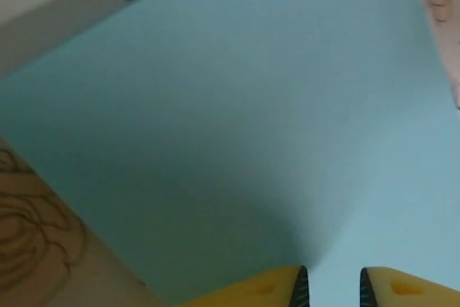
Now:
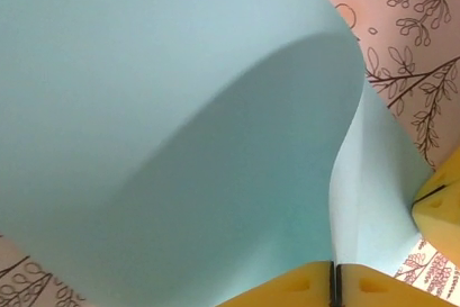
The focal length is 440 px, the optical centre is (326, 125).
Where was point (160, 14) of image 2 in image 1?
[368, 189]
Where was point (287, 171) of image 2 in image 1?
out of view
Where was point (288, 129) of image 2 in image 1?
hidden
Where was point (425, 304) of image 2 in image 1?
on the gripper
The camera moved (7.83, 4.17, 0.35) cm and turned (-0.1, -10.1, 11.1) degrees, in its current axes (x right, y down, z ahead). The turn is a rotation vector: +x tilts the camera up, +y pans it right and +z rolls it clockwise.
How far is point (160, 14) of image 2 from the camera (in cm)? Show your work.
In image 1: (368, 189)
Lens distortion: small
With the camera's turn undone = (368, 189) rotated by (0.1, 10.1, -11.1) degrees = (460, 173)
Disparity in x = 460 - 160 = 300 px
Pixels from centre = 460 - 326 = 134 px
Depth = (focal length × move right - pixels from centre × move ahead) / disparity = (440 × 7.83 - 134 × 0.35) / 300 = (3445.2 - 46.9) / 300 = 3398.3 / 300 = 11.3 cm
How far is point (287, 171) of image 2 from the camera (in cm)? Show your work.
In image 1: out of view, so can't triangulate
Depth ≈ 13.2 cm
